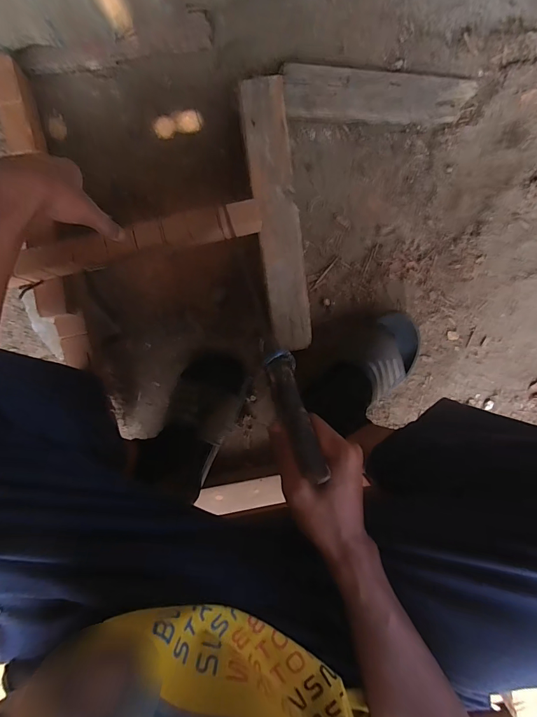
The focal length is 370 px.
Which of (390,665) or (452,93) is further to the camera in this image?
(452,93)

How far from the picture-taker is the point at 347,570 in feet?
0.95

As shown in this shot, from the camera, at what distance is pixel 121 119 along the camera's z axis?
0.56 m

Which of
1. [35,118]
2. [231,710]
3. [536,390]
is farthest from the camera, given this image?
[536,390]

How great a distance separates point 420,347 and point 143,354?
0.46 m

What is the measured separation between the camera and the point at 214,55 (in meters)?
0.56

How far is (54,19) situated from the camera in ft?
1.60

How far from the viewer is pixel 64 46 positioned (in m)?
0.53

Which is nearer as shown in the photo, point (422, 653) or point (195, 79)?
point (422, 653)

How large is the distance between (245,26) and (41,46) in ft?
0.97

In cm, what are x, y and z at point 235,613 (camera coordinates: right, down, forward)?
(-2.5, 19.1, 27.7)

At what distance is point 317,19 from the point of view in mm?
560

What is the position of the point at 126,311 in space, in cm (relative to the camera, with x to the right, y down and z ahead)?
(-22.1, -7.4, 57.8)

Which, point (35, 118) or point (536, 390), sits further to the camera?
point (536, 390)

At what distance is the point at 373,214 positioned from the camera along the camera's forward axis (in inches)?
23.56

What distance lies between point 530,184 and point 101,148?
67.1 cm

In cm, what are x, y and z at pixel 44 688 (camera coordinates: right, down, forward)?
(-11.2, 16.6, 18.6)

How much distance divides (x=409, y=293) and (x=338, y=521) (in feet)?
1.42

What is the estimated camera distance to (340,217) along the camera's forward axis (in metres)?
0.59

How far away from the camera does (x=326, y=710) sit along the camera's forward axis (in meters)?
0.28

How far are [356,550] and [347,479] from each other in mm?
56

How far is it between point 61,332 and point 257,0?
0.56 m

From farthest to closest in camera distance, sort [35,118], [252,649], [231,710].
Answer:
[35,118]
[252,649]
[231,710]
